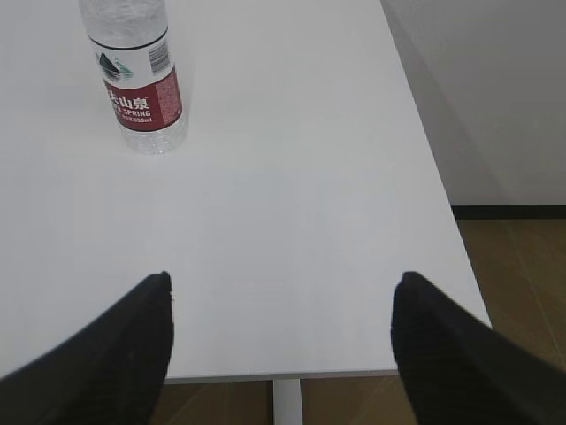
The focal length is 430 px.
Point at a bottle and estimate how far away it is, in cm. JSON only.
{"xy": [126, 30], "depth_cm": 32.8}
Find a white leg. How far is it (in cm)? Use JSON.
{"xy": [287, 402], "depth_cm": 96.3}
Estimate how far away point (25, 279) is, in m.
0.352
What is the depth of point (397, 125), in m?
0.487
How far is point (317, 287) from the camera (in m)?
0.365
